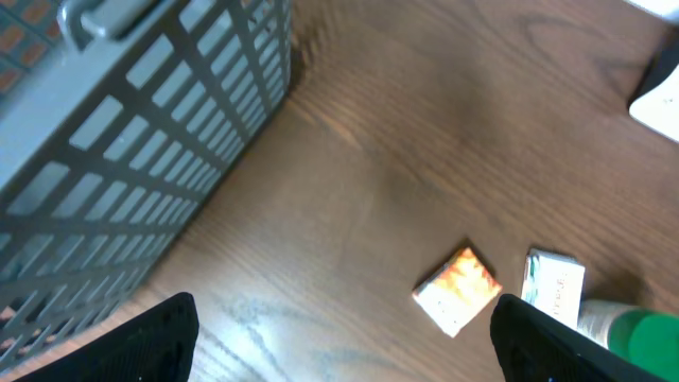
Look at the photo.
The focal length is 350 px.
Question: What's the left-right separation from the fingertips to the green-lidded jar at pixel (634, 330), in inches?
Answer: 9.9 inches right

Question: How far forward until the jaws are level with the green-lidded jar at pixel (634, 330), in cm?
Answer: 14.0 centimeters

